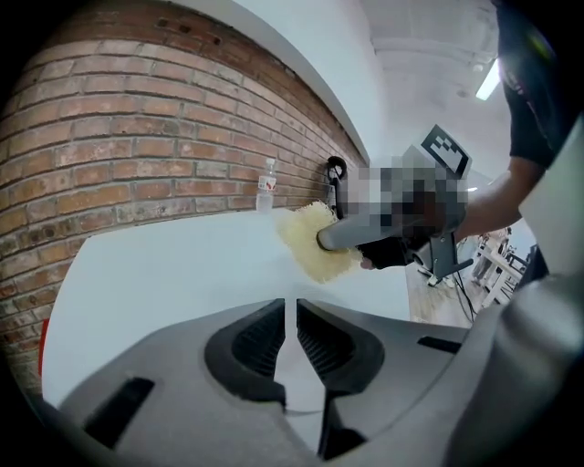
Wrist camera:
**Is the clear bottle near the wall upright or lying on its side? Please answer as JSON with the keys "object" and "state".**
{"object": "bottle", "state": "upright"}

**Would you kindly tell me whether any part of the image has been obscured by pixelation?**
Yes, an area on the right, around the hand-held device, is pixelated.

**Which is more close to camera, the sponge at <314, 242> or pixel <227, 129>?**
the sponge at <314, 242>

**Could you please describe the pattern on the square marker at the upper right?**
It has a blocky black-and-white pattern.

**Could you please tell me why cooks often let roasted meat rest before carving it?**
Resting helps the meat hold on to more of its juices when it is cut.

